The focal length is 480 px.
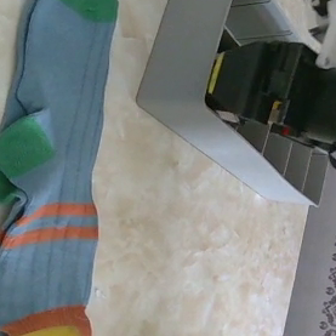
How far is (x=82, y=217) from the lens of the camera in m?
0.403

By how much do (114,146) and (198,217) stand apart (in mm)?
157

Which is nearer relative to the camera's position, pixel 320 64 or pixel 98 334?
pixel 320 64

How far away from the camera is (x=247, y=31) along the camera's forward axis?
52.2cm

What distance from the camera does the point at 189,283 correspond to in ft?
1.791

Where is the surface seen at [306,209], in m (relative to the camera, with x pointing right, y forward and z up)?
(0.238, 0.801, -0.071)

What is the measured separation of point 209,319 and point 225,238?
101 millimetres

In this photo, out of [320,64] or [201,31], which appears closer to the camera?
[320,64]

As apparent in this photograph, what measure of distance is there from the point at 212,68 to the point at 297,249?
0.470m

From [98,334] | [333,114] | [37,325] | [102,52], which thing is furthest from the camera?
[98,334]

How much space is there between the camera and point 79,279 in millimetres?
405

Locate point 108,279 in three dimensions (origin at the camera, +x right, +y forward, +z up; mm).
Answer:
(-53, 446, -102)

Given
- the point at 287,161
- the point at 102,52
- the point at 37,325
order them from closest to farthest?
the point at 37,325 < the point at 102,52 < the point at 287,161

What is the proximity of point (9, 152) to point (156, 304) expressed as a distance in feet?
0.776

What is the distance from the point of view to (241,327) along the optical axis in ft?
2.125

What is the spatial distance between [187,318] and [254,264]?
0.522 ft

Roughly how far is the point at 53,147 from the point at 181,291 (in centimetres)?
24.3

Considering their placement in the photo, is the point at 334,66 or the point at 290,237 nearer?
the point at 334,66

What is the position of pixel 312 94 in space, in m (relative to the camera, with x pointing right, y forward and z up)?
(0.107, 0.345, 0.055)

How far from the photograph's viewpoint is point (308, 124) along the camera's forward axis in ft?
1.143

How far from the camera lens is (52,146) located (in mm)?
373

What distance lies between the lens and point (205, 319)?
0.576 meters

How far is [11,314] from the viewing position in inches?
14.13
